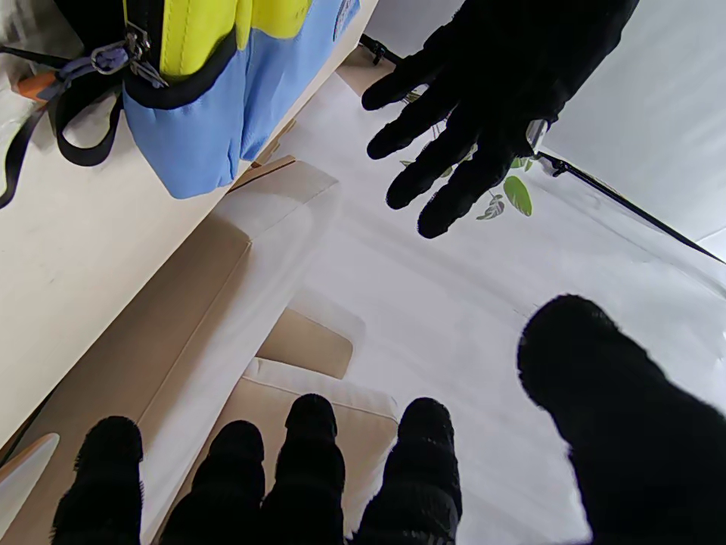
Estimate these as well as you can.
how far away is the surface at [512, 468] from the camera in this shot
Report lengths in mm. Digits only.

598

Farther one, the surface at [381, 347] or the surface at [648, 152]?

surface at [648, 152]

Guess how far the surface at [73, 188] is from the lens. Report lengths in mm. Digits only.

231

